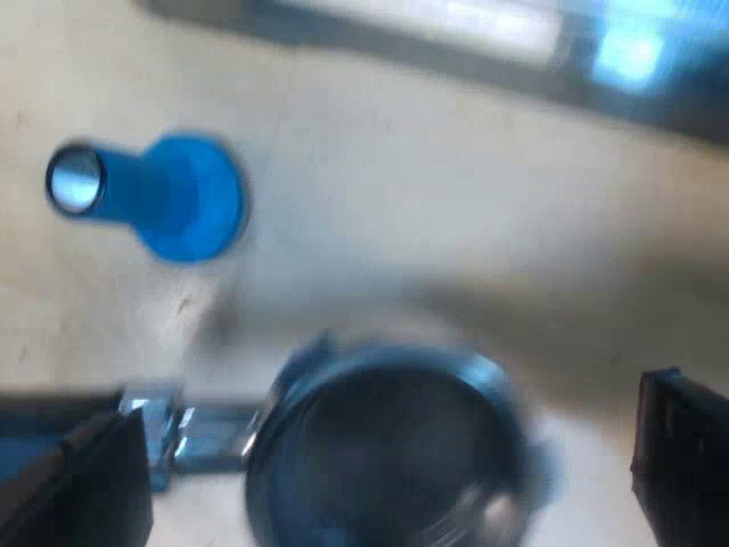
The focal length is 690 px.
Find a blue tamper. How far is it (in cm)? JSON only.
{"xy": [178, 193], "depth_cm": 25.0}
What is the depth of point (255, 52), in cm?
27.1
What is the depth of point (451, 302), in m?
0.252
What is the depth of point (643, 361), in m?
0.233
